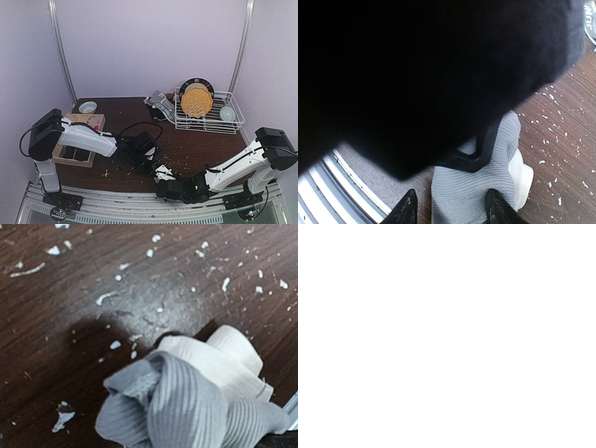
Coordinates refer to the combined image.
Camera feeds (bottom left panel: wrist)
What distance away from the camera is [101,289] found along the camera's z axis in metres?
0.088

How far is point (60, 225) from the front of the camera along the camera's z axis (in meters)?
0.076

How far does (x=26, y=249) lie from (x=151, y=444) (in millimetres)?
73

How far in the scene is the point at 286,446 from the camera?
9.2 cm

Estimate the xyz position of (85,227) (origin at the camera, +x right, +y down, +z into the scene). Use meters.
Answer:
(-0.023, -0.037, 0.080)

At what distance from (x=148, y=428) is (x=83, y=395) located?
3.7 cm

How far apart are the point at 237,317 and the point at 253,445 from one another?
0.202 ft

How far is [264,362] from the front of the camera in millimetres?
138

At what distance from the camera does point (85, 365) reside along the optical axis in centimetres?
9.3

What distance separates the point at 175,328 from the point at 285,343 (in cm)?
8.4

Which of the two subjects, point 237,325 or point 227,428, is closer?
point 227,428

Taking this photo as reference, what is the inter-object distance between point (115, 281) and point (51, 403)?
0.052m

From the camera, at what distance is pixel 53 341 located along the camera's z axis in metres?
0.086

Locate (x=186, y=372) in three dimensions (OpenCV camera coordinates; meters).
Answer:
(0.011, 0.011, 0.073)

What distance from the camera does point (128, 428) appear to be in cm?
7.6

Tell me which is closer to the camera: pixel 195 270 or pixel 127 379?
pixel 127 379

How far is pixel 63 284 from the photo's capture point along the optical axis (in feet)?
0.270

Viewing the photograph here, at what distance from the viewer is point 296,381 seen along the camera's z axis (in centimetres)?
16.3

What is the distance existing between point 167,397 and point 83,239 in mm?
58

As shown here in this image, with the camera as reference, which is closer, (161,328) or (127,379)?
(127,379)

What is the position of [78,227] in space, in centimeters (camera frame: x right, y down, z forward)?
(-2.5, -3.6, 7.9)
